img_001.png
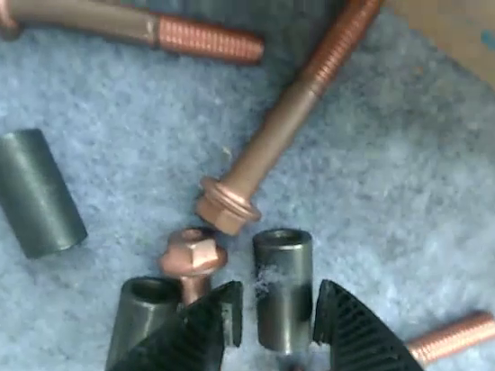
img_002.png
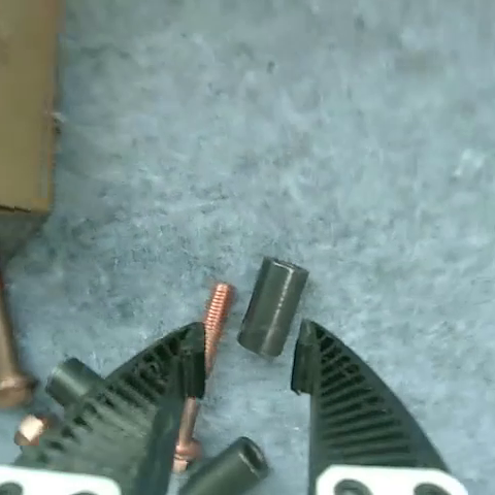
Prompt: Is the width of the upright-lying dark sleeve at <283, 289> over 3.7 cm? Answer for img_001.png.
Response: No.

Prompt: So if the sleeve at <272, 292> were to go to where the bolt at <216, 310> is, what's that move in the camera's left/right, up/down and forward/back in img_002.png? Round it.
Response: 2 cm to the left, 1 cm down, 1 cm forward.

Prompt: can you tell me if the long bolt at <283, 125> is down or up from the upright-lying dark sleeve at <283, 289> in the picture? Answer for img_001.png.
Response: Up.

